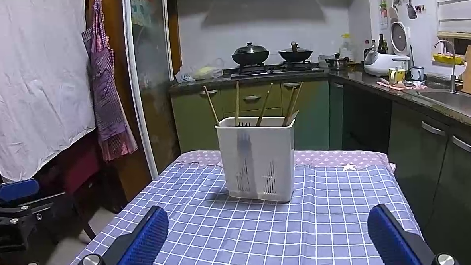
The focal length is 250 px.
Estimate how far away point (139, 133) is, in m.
1.361
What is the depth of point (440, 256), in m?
0.062
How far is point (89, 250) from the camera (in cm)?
34.2
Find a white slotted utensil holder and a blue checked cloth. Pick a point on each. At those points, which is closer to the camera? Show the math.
White slotted utensil holder: at (255, 157), depth: about 45.8 cm
Blue checked cloth: at (267, 257), depth: about 34.8 cm
Comparison: 34.8 < 45.8
Closer to the camera: blue checked cloth
